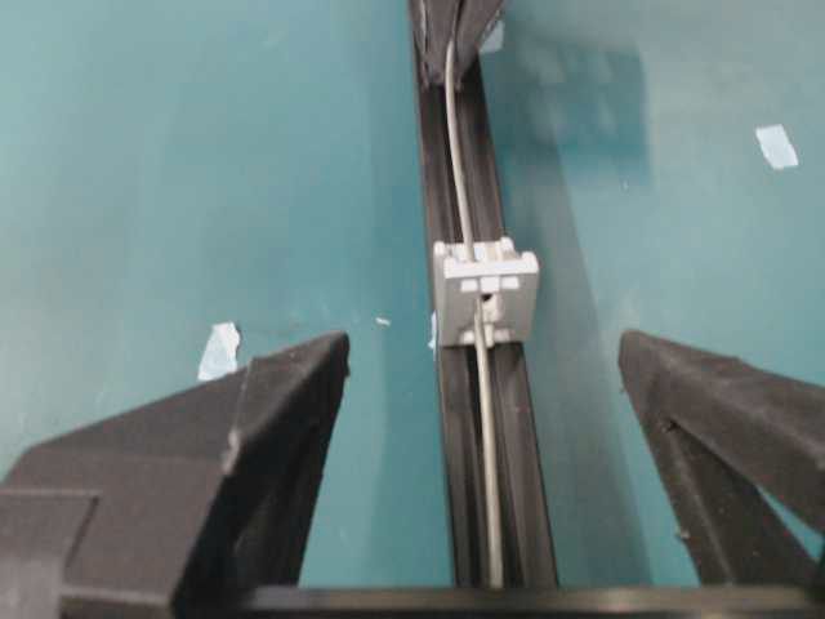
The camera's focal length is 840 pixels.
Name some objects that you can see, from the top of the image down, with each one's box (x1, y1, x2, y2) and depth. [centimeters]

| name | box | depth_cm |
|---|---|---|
| white tape piece | [480, 19, 505, 54] | 30.7 |
| white tape piece | [755, 125, 799, 170] | 27.2 |
| white plastic clip | [433, 237, 539, 347] | 17.0 |
| white tape piece | [197, 322, 241, 382] | 23.4 |

